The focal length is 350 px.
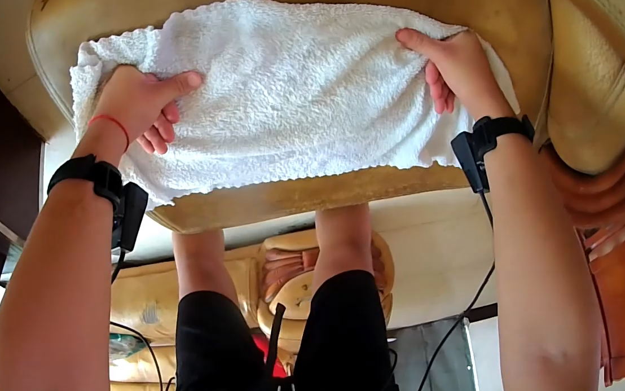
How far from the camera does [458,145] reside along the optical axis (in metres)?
0.377

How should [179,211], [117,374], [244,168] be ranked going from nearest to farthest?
[244,168], [179,211], [117,374]

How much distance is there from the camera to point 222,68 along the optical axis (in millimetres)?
334

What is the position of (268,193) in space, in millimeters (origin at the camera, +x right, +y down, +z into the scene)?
(-67, -3, 521)

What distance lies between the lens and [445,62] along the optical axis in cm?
34.7

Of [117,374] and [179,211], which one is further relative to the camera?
[117,374]

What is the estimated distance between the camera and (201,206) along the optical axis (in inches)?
20.63

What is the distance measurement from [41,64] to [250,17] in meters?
0.246

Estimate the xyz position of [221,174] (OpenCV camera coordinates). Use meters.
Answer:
(-0.118, -0.029, 0.445)

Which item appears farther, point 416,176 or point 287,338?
point 287,338

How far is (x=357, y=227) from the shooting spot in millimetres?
724

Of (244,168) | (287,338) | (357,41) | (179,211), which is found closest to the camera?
(357,41)

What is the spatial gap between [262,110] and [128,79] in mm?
153

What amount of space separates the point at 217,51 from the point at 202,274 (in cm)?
48.8

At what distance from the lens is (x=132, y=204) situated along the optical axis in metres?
0.298

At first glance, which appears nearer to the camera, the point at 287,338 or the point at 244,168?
the point at 244,168

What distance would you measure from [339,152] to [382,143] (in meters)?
0.060

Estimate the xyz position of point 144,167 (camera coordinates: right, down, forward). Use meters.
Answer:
(-0.218, -0.042, 0.416)

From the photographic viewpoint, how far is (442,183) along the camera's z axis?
549 mm

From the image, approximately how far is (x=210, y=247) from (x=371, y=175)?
1.305 ft

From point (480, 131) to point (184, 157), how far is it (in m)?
0.350

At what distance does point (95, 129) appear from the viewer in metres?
0.271

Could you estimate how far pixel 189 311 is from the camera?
609mm
